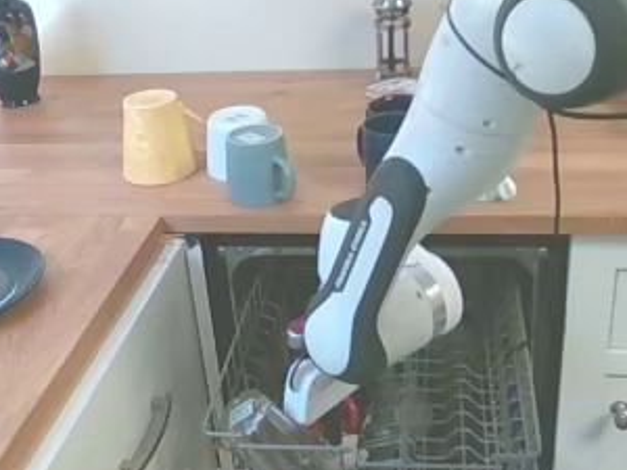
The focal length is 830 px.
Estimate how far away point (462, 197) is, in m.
0.733
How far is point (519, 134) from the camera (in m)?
0.715
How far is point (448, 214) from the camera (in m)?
0.737
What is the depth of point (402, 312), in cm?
82.0
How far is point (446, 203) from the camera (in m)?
0.729
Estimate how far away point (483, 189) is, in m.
0.742
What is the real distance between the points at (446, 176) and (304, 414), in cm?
37.4
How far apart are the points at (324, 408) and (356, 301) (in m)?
0.243
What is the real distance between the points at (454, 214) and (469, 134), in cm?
7.7
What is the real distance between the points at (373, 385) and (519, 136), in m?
0.284
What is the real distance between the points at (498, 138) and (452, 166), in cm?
4.5
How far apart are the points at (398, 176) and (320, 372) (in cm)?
31.4
